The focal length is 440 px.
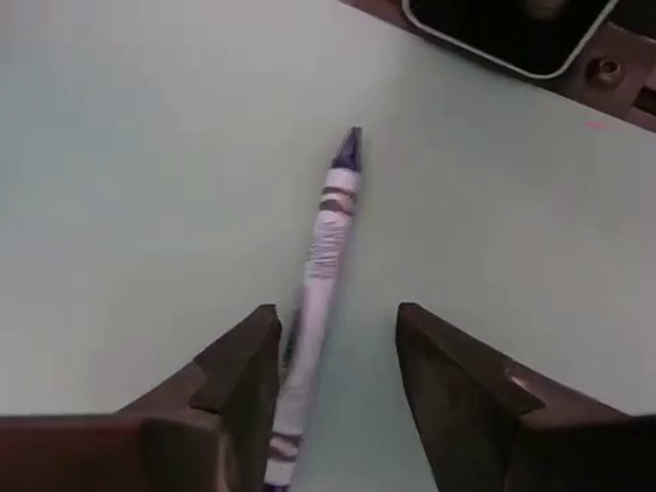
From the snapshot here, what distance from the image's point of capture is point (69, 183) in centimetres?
12.6

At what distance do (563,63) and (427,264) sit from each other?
0.197 feet

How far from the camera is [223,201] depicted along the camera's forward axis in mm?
118

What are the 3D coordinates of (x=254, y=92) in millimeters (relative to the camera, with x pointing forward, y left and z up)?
(128, 21, 45)

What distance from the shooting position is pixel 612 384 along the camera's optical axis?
0.101 metres

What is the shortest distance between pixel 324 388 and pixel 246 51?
0.100 metres

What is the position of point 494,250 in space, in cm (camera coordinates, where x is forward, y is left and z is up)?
(11.0, -4.0, -0.1)

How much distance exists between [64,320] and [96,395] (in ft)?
0.075

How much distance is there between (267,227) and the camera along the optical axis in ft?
0.379

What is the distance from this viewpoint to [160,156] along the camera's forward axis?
126 mm

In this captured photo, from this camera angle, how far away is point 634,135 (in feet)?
0.373

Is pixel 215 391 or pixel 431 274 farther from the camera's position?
pixel 431 274

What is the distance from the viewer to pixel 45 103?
0.435 feet

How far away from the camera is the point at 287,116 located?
0.408ft

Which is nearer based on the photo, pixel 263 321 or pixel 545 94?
pixel 263 321

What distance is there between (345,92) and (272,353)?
0.076 metres

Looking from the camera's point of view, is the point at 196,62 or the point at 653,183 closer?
the point at 653,183

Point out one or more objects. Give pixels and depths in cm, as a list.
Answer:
- grey-blue crayon (320, 233): 11.3 cm
